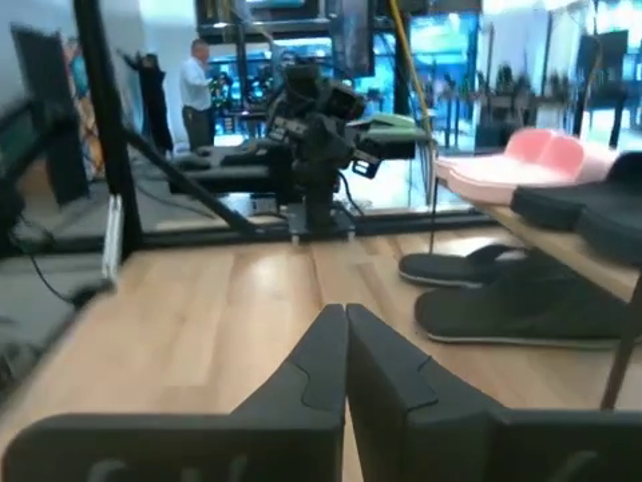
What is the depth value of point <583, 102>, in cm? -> Depth: 384 cm.
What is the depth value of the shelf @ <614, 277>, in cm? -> Depth: 32 cm.
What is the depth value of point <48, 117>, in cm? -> Depth: 87 cm.
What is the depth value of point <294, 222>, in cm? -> Depth: 85 cm.
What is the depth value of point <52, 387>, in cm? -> Depth: 44 cm.
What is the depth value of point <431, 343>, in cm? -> Depth: 50 cm.
